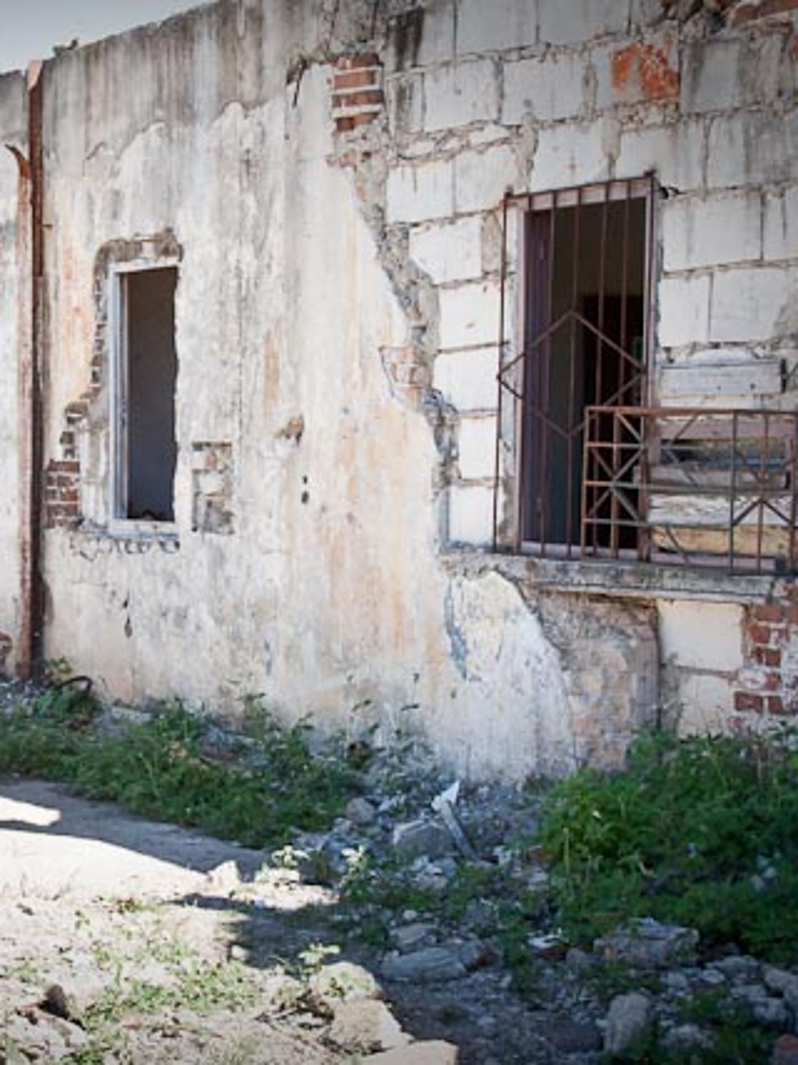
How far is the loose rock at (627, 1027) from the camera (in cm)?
538.7
